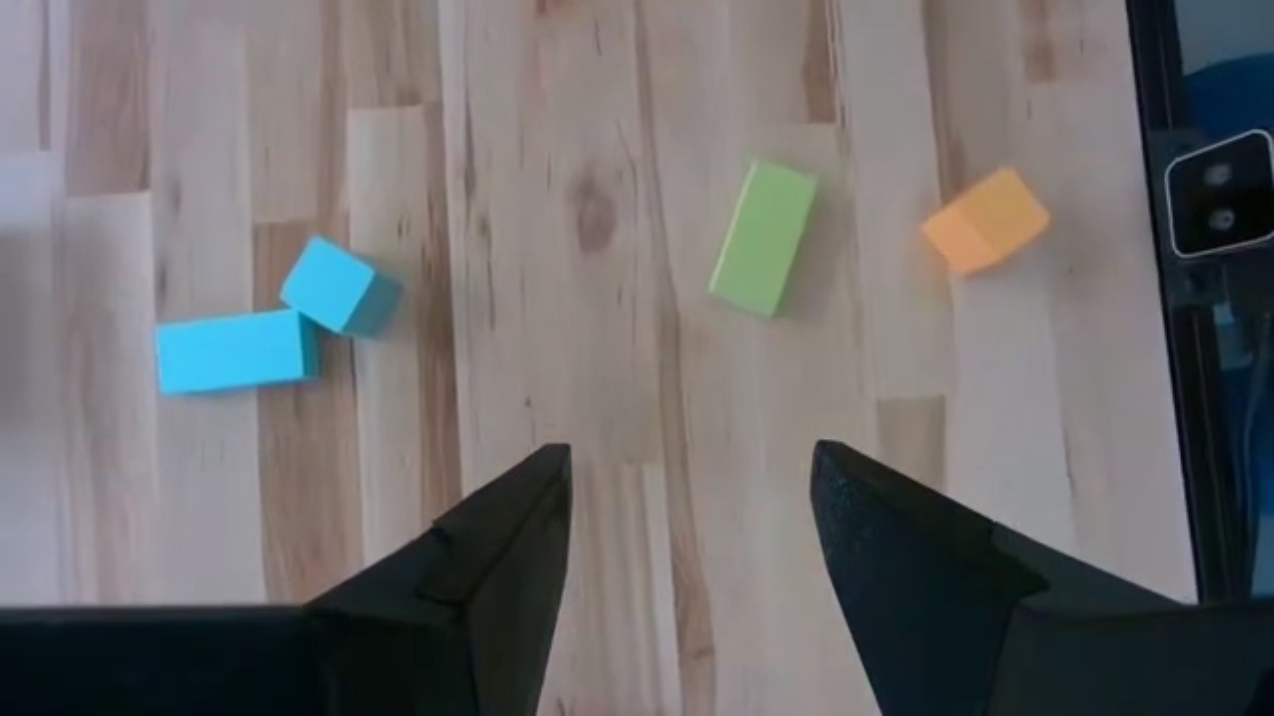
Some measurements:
Drag the orange block located at (992,219) horizontally toward the nearest side edge of the frame. Which of its sides is at the front, right or left?
Answer: right
From which side of the photo should a sideways-moving cover start so that the lime green block located at (771,211) stays visible longer than the orange block located at (992,219), left or right?
Answer: right
Suppose the teal cube located at (339,289) gets nudged to the right in the picture; would it end up more centred?
Answer: yes
Packing a shelf left to right in the order shown in the photo, does the lime green block located at (771,211) go in before or after the teal cube located at (339,289)?
Answer: after
